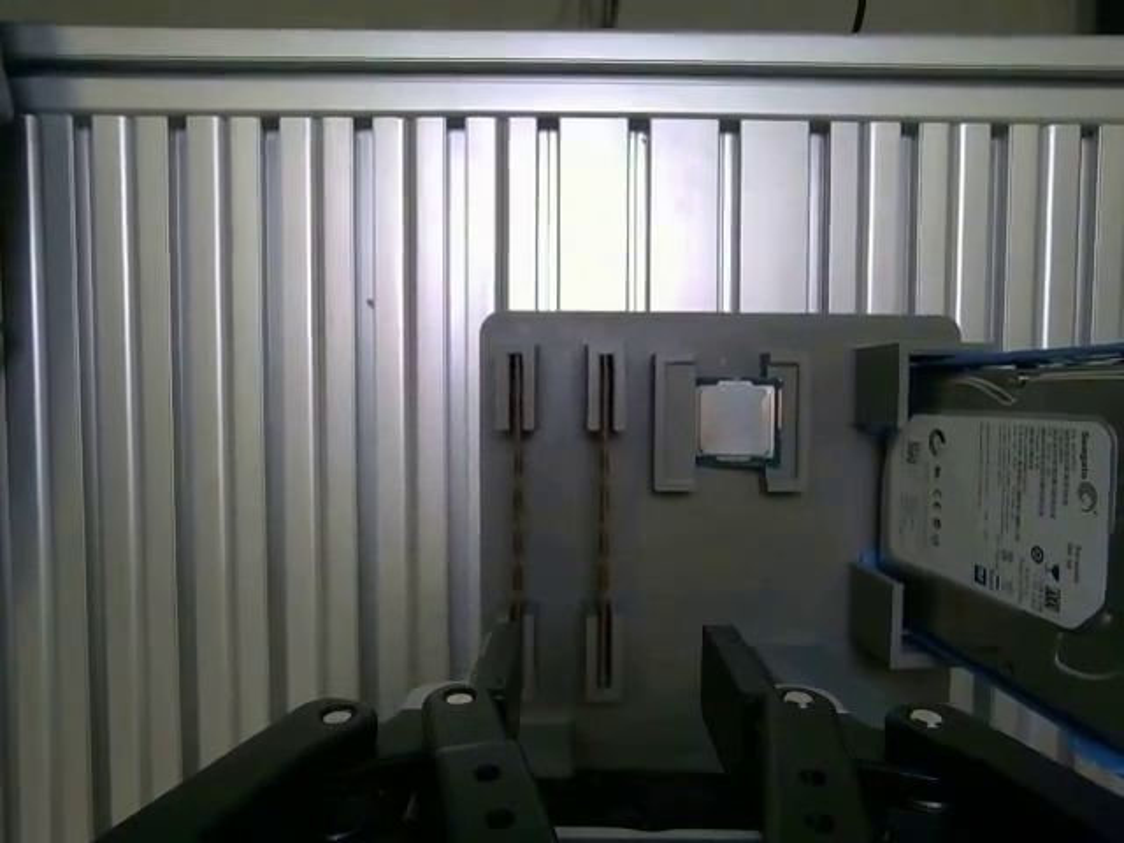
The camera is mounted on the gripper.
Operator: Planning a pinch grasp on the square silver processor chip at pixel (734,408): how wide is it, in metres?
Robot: 0.031 m
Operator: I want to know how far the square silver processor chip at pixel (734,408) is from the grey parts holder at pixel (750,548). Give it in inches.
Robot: 2.4 in
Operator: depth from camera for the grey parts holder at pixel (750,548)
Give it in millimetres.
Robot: 298 mm
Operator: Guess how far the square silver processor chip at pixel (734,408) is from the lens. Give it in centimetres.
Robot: 28.7 cm
